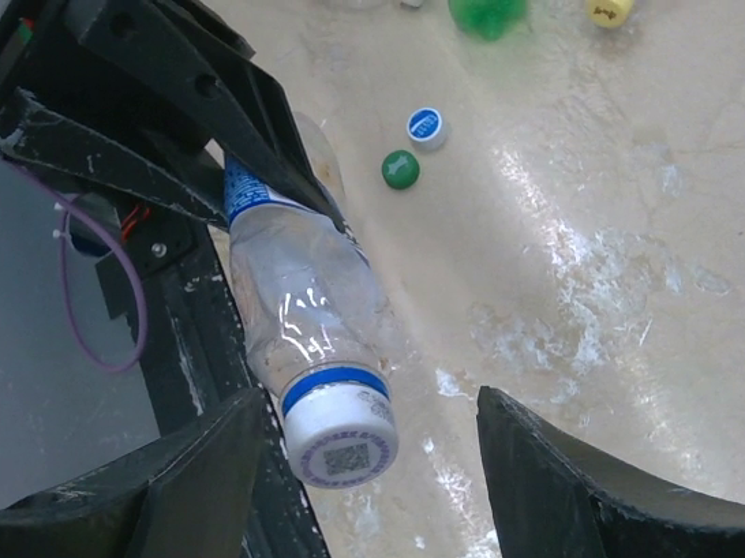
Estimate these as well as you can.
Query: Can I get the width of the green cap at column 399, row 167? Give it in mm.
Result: It's about 29 mm across.
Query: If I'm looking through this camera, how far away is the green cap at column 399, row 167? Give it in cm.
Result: It's roughly 42.5 cm from the lens.
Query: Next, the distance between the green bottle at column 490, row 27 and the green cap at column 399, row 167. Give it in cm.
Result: Looks like 13.1 cm.
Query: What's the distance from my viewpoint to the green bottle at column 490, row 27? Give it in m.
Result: That's 0.419 m.
